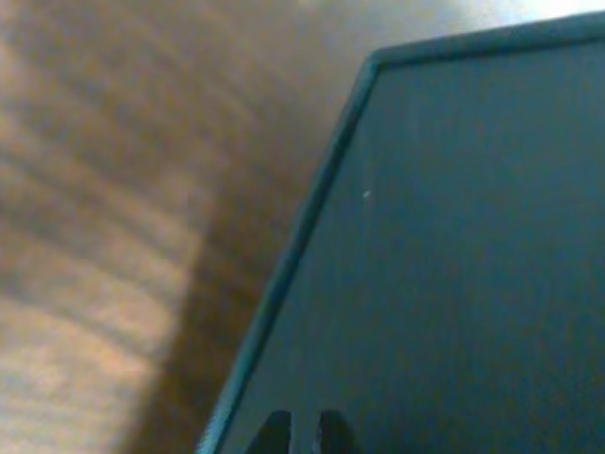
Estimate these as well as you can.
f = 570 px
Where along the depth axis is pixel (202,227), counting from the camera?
Depth: 164 mm.

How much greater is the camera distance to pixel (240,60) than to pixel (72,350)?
Looks like 25 mm.

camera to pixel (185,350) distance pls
165 mm from the camera.

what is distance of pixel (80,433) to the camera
The camera is 146 mm from pixel (80,433).

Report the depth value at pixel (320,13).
Depth: 185 mm.

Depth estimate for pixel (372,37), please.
Depth: 202 mm.

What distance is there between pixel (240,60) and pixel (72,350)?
roughly 93 mm

